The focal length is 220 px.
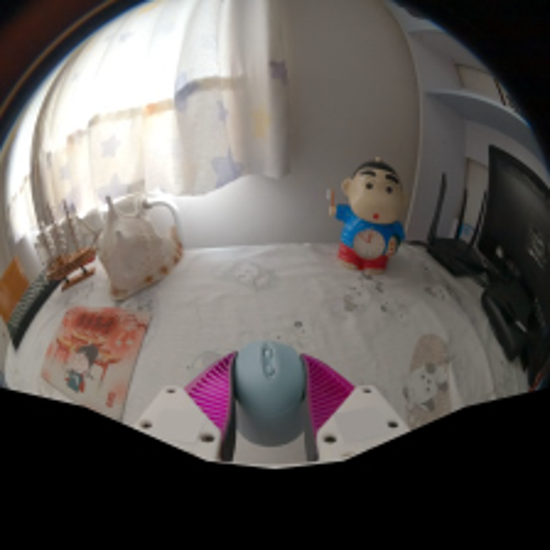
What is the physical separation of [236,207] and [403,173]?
59.0cm

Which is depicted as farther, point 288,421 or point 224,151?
point 224,151

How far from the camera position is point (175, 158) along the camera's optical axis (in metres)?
0.469

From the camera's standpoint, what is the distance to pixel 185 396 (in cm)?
8.6

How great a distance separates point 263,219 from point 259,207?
0.153ft

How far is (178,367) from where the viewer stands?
250 mm

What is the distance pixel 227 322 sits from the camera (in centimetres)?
31.7

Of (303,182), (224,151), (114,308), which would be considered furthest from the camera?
(303,182)

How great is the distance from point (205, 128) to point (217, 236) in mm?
399

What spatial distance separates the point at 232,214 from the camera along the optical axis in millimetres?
695

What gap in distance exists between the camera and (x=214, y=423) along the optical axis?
70 mm

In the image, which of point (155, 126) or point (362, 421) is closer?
point (362, 421)

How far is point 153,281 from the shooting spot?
38.2 cm

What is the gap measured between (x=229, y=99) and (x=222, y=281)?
0.498 metres

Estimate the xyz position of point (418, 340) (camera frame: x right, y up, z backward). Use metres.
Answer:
(0.230, -0.106, -0.276)

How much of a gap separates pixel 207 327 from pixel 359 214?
1.043 ft

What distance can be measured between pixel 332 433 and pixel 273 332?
243 millimetres

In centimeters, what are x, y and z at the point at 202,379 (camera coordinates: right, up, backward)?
(-4.1, -5.9, -10.5)

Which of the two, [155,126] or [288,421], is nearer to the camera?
[288,421]

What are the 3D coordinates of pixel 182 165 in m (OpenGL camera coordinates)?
(-0.241, 0.283, -0.472)

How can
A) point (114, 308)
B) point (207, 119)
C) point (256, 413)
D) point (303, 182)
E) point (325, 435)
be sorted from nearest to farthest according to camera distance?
point (325, 435), point (256, 413), point (114, 308), point (207, 119), point (303, 182)

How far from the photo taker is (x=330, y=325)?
31.3 centimetres

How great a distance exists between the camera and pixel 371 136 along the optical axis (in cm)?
52.0
